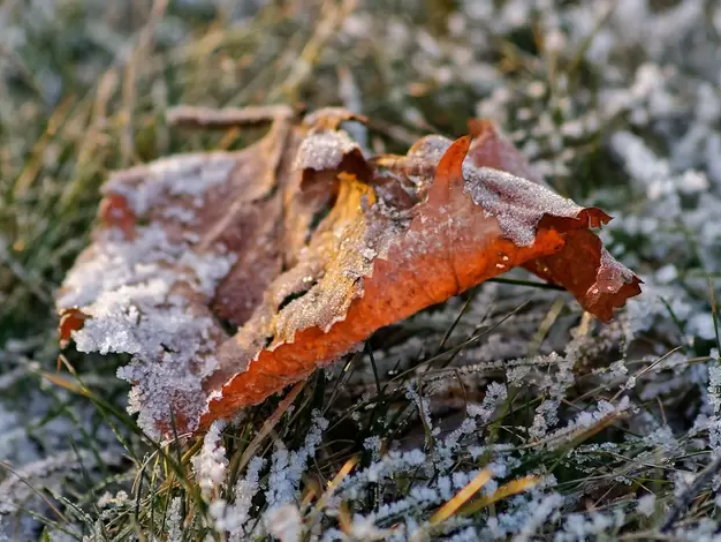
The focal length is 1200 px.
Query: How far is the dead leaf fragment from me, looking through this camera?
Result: 7.9 inches.
